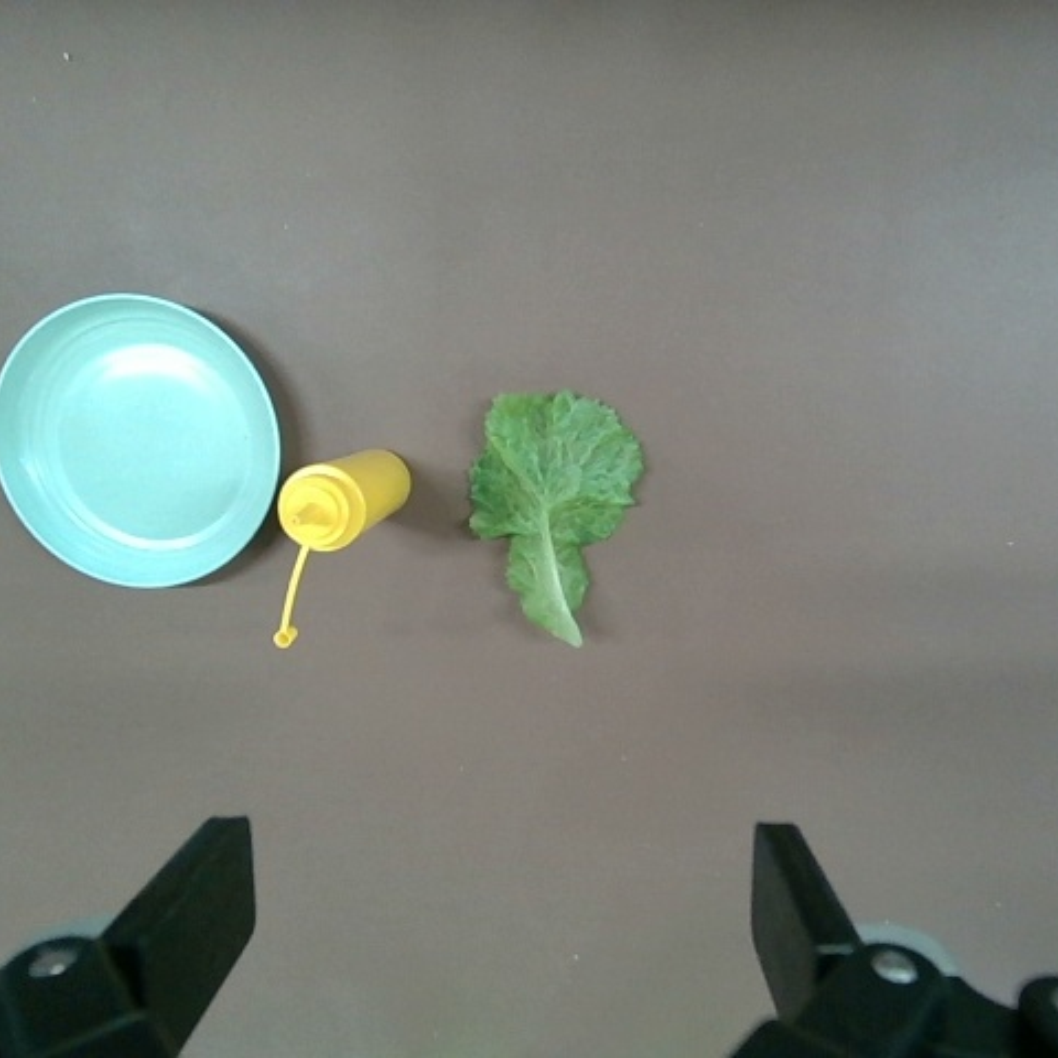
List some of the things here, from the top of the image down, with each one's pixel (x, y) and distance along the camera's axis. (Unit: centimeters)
- green lettuce leaf: [554, 474]; 57.4 cm
- yellow squeeze bottle: [325, 505]; 44.8 cm

